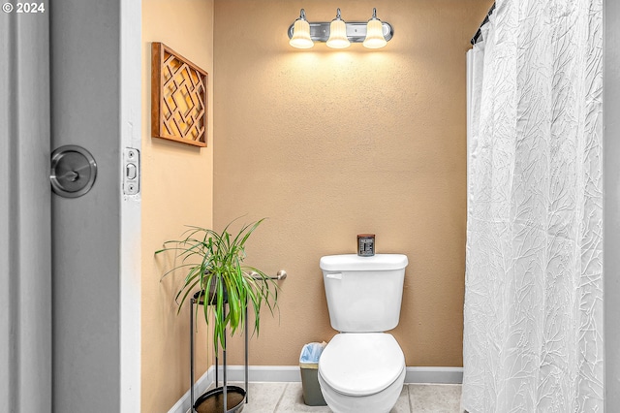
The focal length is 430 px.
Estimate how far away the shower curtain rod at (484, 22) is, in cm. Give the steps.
Endpoints: (495, 3), (471, 45)
True size ≈ 24.2 cm
Size in the image = √((495 - 471)² + (45 - 3)²) = 48 px
Depth = focal length · true size / size in the image = 430 · 24.2 / 48 = 216.8 cm
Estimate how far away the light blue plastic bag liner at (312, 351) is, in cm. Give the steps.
Endpoints: (299, 363), (326, 342)
True size ≈ 17.9 cm
Size in the image = √((326 - 299)² + (363 - 342)²) = 34 px
Depth = focal length · true size / size in the image = 430 · 17.9 / 34 = 226.4 cm
